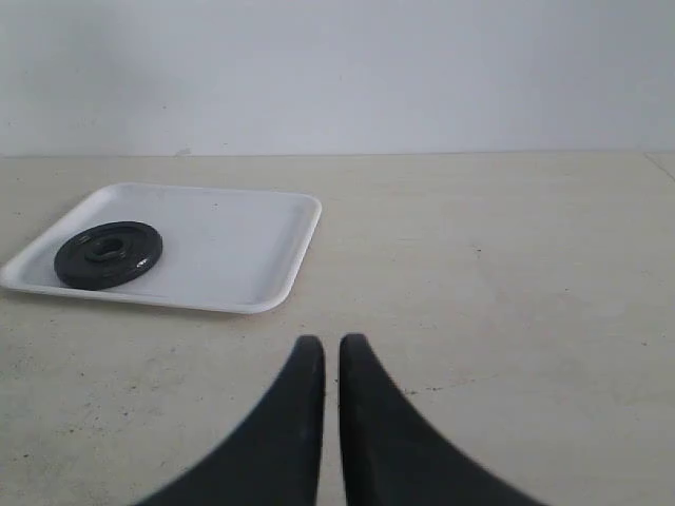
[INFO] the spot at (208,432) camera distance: 32.0 cm
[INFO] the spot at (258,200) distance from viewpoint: 57.6 cm
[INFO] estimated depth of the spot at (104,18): 60.2 cm
